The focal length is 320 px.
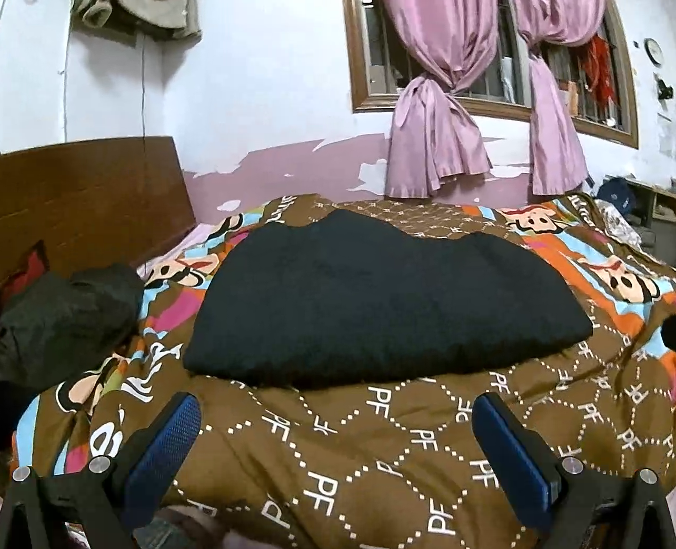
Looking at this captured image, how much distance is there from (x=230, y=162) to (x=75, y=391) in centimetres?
132.3

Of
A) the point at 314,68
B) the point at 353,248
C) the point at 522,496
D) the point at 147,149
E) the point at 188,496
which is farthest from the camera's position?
the point at 314,68

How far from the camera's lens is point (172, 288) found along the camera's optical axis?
68.5cm

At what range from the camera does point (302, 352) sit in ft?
0.992

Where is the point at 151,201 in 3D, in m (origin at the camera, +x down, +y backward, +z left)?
(-0.305, -1.110, 0.732)

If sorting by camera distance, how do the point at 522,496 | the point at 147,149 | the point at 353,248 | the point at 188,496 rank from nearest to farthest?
the point at 522,496, the point at 188,496, the point at 353,248, the point at 147,149

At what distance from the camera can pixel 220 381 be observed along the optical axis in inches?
11.24

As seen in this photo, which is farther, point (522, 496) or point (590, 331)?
point (590, 331)

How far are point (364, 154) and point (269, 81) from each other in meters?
0.563

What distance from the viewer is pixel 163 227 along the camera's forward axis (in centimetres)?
118.7

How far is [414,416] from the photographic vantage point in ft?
1.058

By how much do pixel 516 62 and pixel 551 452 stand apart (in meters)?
1.852

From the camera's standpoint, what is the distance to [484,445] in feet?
0.296

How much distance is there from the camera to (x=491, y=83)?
1.301m

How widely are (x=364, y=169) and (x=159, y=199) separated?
908 mm

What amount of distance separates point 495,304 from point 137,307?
0.634 m

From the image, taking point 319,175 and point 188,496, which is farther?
point 319,175

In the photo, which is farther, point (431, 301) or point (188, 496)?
point (431, 301)

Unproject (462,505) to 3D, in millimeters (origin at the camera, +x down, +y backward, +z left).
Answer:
(200, -215, -112)

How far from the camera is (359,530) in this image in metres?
0.191

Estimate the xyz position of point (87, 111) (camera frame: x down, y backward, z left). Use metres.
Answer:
(-0.605, -0.774, 0.872)

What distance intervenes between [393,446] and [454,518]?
10.0 cm

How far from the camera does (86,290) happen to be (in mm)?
440
